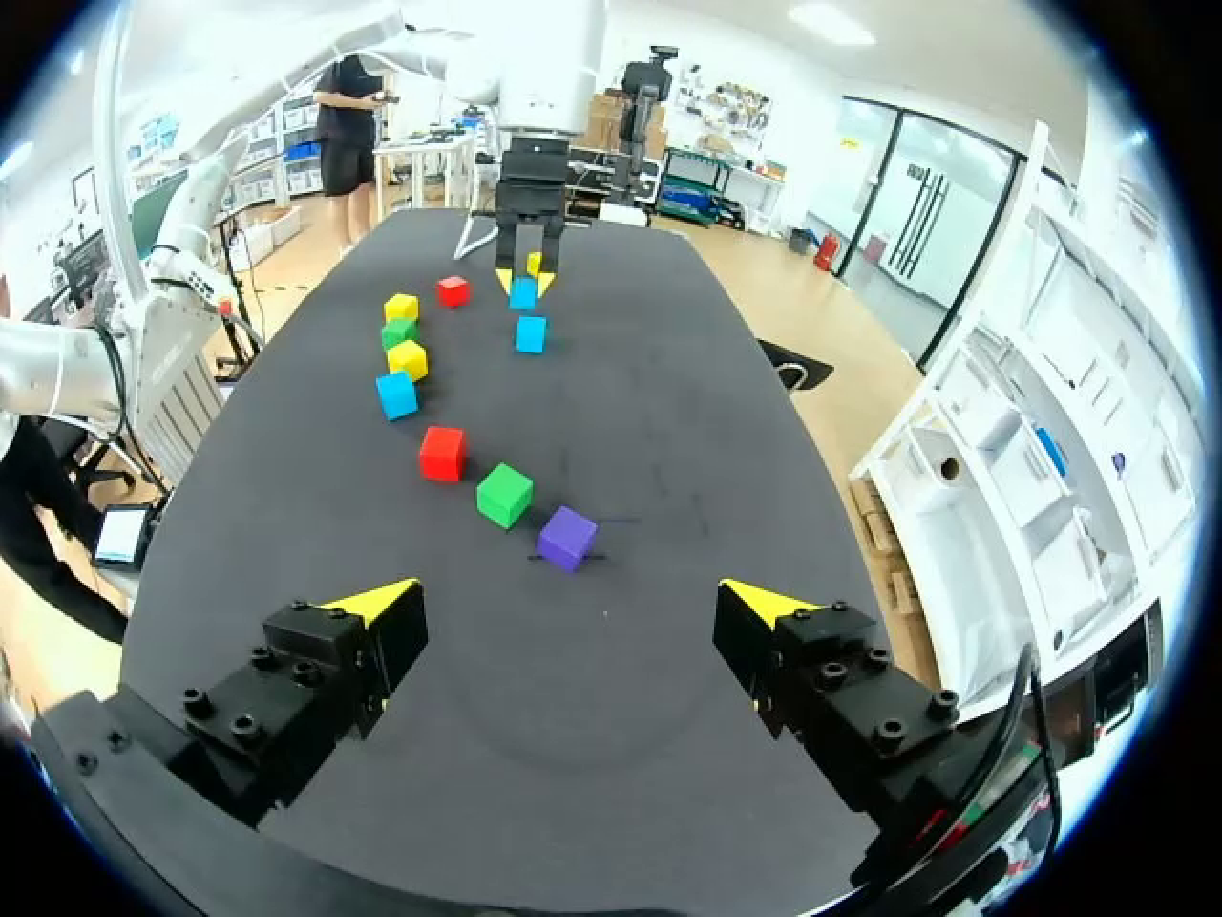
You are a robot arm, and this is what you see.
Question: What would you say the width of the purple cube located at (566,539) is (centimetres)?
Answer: Looks like 3.3 centimetres.

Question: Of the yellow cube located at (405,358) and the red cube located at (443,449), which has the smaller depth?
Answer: It's the red cube.

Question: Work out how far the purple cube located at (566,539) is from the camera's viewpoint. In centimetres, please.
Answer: Somewhere near 26.3 centimetres.

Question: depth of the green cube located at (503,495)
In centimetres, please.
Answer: The camera is 27.8 centimetres from the green cube located at (503,495).

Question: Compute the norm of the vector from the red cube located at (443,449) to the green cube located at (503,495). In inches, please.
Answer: My estimate is 2.5 inches.

